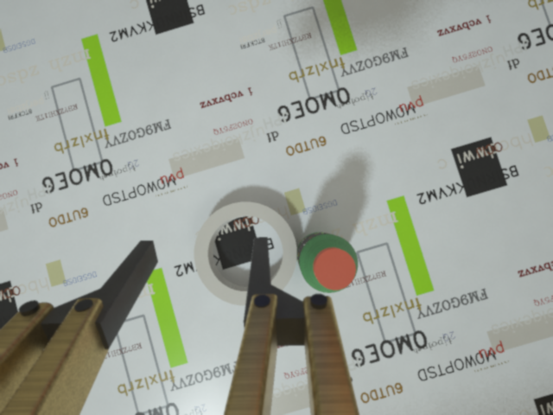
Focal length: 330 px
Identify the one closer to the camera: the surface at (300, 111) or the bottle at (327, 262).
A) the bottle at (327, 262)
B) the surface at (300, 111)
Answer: A) the bottle at (327, 262)
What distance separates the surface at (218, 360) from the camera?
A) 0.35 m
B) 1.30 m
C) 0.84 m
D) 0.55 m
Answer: A) 0.35 m
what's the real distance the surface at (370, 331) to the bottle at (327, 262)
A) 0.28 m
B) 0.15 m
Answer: B) 0.15 m
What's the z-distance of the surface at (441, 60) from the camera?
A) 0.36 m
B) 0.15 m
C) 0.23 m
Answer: A) 0.36 m
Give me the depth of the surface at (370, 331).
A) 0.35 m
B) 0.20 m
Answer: A) 0.35 m
